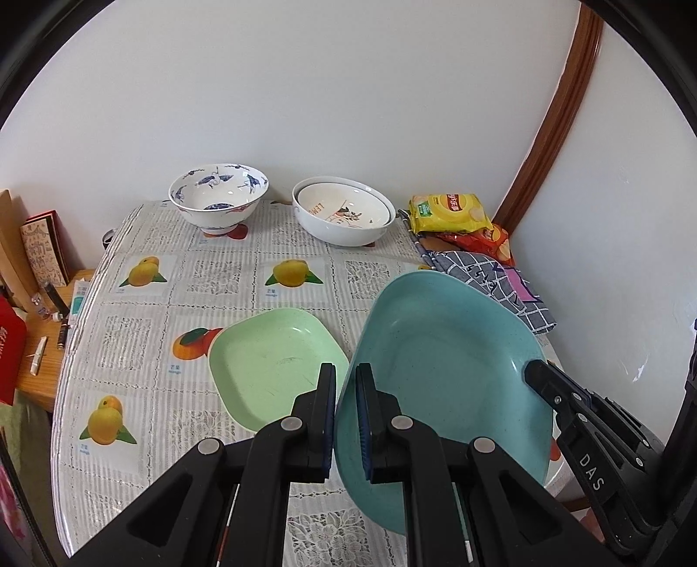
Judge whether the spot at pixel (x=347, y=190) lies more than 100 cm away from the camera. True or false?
False.

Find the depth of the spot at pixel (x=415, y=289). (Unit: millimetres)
153 mm.

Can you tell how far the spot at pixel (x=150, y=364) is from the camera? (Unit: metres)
0.26 m.

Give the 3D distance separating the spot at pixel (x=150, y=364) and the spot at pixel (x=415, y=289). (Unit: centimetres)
31 cm.

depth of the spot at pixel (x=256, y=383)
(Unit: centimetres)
28 cm.

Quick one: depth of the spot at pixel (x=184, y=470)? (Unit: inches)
2 in.

